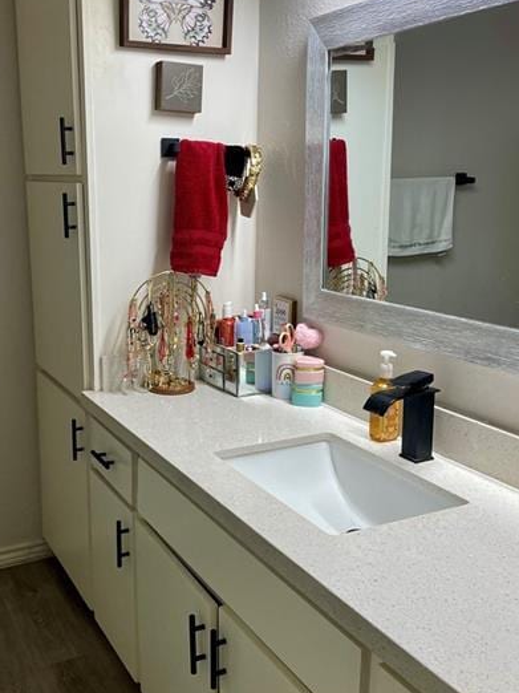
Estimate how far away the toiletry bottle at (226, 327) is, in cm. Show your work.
Endpoints: (226, 302), (225, 347)
Real size ≈ 12.7 cm
Size in the image = √((226 − 225)² + (347 − 302)²) = 45 px
Focal length ≈ 760 px
Distance = focal length × real size ÷ size in the image = 760 × 12.7 ÷ 45 = 214.5 cm
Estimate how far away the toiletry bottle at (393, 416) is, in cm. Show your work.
Endpoints: (390, 350), (384, 443)
Real size ≈ 20.6 cm
Size in the image = √((390 − 384)² + (443 − 350)²) = 93 px
Distance = focal length × real size ÷ size in the image = 760 × 20.6 ÷ 93 = 168.3 cm
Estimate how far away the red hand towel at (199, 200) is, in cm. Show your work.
Endpoints: (205, 141), (197, 276)
Real size ≈ 37.1 cm
Size in the image = √((205 − 197)² + (276 − 141)²) = 135 px
Distance = focal length × real size ÷ size in the image = 760 × 37.1 ÷ 135 = 208.9 cm
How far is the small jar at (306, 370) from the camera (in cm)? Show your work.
Endpoints: (293, 370), (324, 370)
Real size ≈ 8.0 cm
Size in the image = 324 − 293 = 31 px
Distance = focal length × real size ÷ size in the image = 760 × 8.0 ÷ 31 = 196.1 cm
